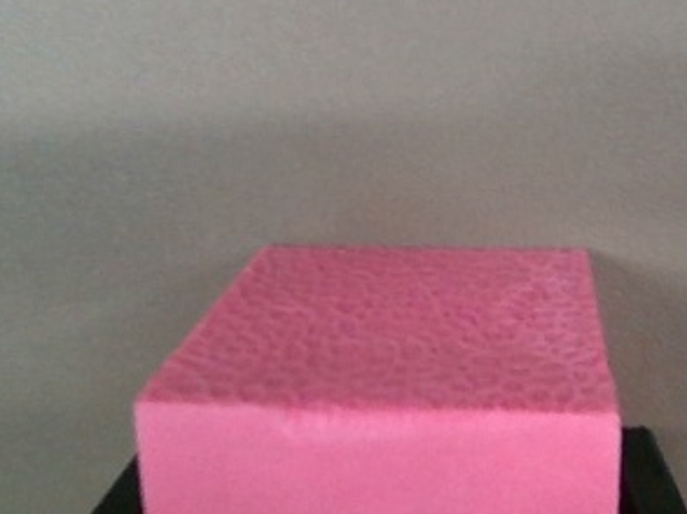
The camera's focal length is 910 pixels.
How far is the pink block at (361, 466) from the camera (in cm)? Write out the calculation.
True size ≈ 6.0 cm
Edges: (141, 466), (618, 466)
Size in the image = 618 − 141 = 477 px
Depth = focal length × true size ÷ size in the image = 910 × 6.0 ÷ 477 = 11.4 cm
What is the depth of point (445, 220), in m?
0.17
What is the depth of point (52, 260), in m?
0.17
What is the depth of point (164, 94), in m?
0.17
